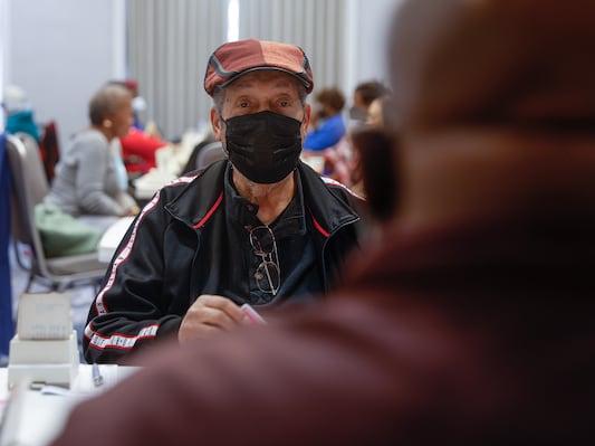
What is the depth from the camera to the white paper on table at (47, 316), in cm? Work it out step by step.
Edges: (17, 316), (72, 316)
True size across the view ≈ 9.7 cm
Size in the image = 72 - 17 = 55 px
Focal length ≈ 980 px
Distance from the camera = focal length * true size / size in the image = 980 * 9.7 / 55 = 172.8 cm
